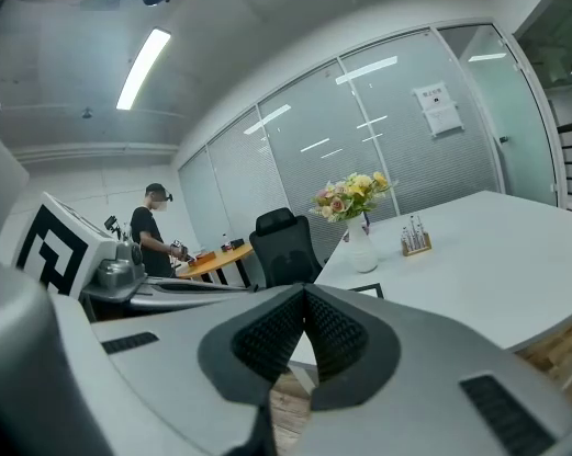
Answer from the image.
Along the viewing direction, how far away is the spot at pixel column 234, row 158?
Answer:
2.26m
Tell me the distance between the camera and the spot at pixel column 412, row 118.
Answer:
1.02m
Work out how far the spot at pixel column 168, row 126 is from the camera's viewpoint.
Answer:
2.76m
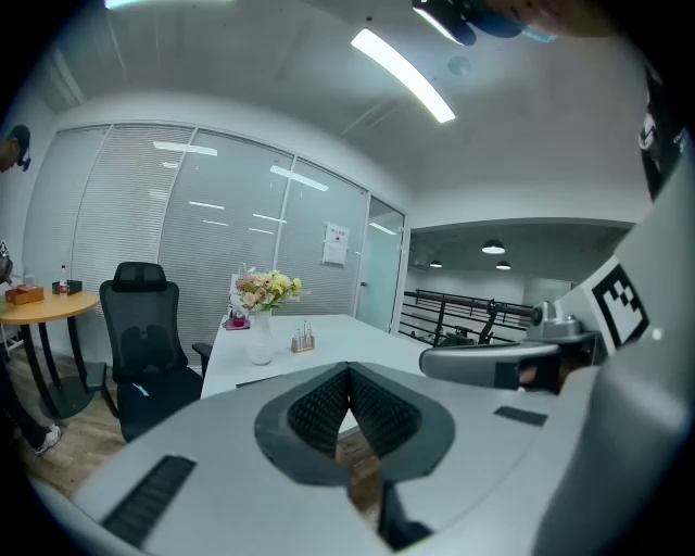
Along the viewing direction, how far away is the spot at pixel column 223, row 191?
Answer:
1.22m
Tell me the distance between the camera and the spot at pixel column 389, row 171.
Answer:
2.49m
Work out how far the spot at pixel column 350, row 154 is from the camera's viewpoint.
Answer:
2.03m
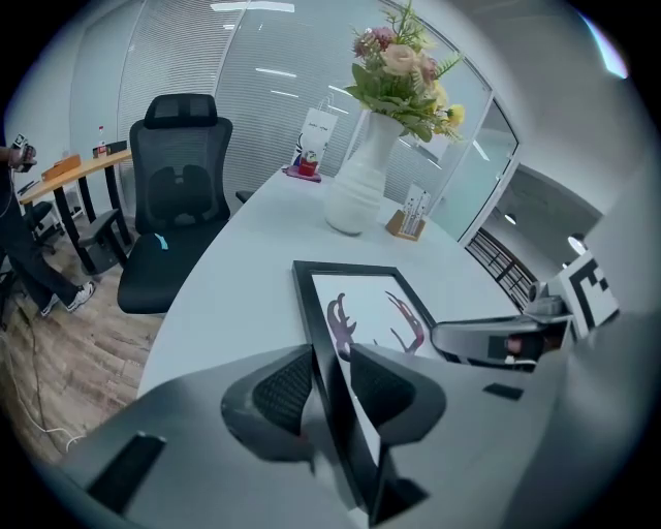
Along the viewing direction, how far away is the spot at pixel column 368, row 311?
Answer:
0.14m
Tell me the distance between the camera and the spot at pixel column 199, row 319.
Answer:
0.10m
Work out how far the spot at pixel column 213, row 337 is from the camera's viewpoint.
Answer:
0.09m
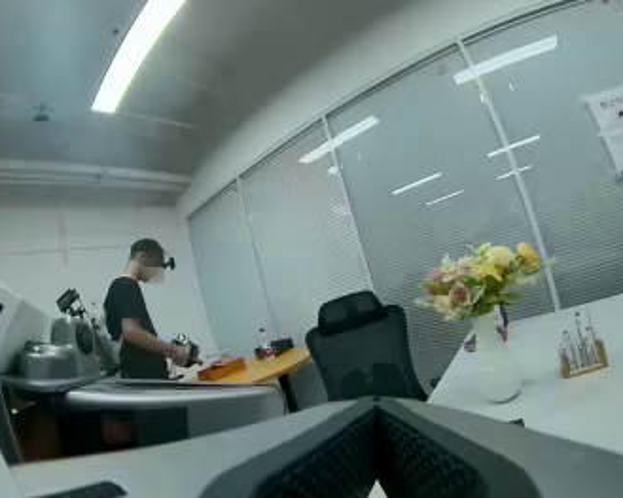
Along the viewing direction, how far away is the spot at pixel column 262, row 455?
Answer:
0.07m
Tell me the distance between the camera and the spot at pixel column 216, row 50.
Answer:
2.52m
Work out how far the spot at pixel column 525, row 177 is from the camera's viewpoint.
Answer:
1.27m
